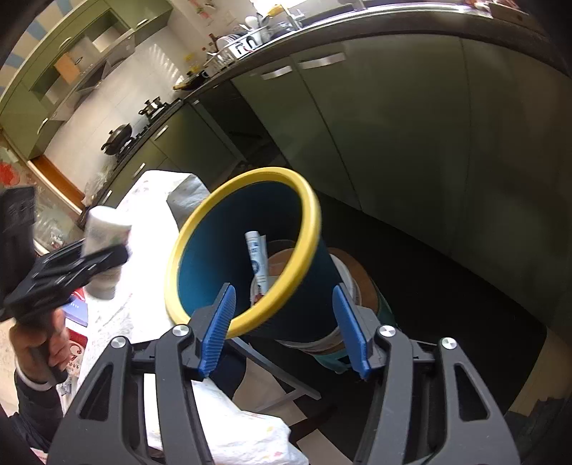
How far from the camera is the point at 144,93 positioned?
142.3 centimetres

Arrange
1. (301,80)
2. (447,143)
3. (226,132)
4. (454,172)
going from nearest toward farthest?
(447,143), (454,172), (301,80), (226,132)

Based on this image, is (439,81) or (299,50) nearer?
(439,81)

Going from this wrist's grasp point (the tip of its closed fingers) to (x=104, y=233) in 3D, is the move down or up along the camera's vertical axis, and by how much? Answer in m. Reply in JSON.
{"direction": "up", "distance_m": 0.037}

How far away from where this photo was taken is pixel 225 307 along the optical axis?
0.333ft

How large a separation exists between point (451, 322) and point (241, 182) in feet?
2.488

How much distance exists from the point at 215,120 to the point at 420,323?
1543 millimetres

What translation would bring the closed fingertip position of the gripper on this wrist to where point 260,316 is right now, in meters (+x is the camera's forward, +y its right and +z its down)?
(0.046, -0.020, 0.033)

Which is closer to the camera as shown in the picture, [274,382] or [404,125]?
[404,125]

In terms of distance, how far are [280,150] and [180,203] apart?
58.2cm

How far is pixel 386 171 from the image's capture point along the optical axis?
548 mm

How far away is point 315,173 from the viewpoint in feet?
3.024

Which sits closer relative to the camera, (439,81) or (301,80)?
(439,81)

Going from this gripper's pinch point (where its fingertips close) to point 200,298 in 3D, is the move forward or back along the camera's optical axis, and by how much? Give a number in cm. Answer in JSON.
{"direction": "forward", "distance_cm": 17.3}

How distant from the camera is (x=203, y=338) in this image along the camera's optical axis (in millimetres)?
75

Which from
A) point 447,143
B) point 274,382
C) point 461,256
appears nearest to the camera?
point 447,143

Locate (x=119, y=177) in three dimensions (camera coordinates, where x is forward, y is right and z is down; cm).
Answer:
(127.4, -123.2, -42.8)

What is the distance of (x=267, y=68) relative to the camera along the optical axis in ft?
1.657

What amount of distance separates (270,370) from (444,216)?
65.7cm

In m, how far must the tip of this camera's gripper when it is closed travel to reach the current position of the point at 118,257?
0.144

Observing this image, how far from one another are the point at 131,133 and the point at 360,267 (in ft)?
6.284

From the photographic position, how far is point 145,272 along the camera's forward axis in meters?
0.256

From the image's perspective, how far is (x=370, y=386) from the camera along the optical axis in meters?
0.572

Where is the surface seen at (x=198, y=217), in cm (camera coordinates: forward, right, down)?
(33.6, -13.6, -2.7)

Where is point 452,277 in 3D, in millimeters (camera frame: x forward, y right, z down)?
(601, 601, 154)

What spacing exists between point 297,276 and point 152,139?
1.665 metres

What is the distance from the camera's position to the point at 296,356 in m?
0.759
